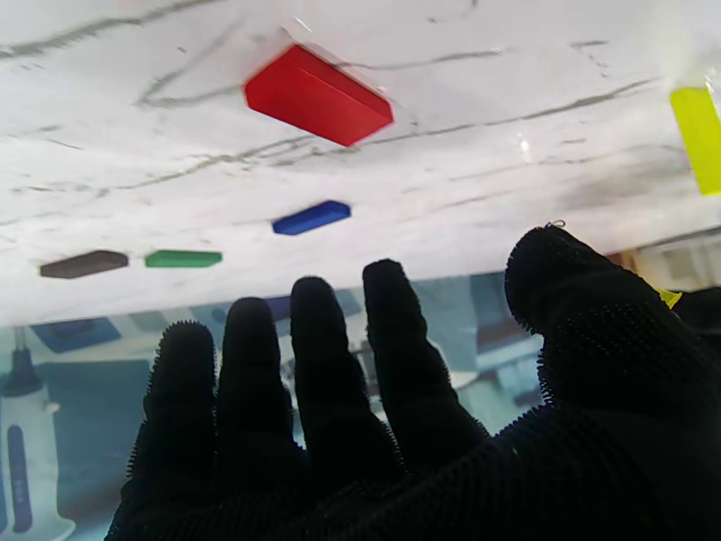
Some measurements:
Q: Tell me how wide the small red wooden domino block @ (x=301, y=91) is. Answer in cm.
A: About 2.0 cm.
